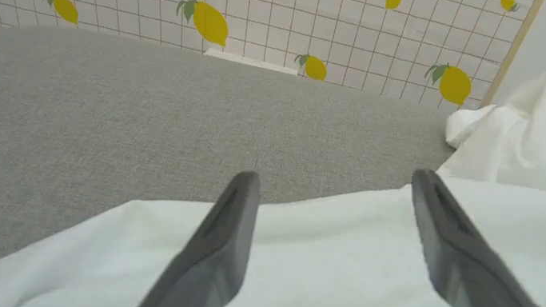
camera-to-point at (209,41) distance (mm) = 957
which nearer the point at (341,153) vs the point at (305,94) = point at (341,153)
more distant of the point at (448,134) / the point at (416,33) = point at (416,33)
